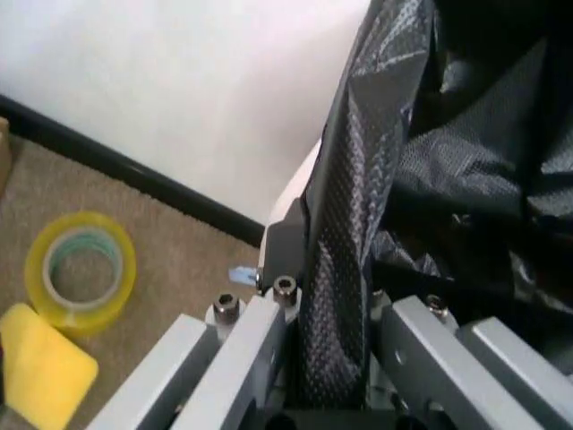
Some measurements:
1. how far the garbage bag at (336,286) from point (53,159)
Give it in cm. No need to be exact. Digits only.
52
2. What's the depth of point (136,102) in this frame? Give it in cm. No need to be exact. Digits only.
38
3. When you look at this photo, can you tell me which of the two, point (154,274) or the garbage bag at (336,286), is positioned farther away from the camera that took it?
point (154,274)
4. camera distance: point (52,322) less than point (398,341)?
no
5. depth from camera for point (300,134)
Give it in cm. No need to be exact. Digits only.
40
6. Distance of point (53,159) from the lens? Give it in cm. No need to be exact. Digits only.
44
